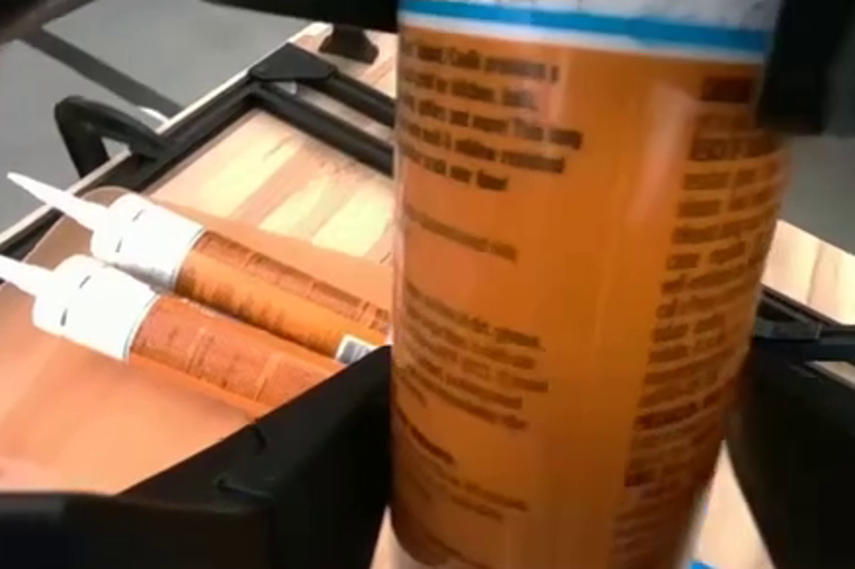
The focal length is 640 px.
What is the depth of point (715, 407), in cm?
7.9
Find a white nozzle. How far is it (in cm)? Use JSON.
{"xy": [81, 210], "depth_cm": 41.3}
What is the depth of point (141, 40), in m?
1.908
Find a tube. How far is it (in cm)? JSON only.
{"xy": [589, 169], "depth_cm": 6.1}
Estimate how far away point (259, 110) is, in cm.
60.9
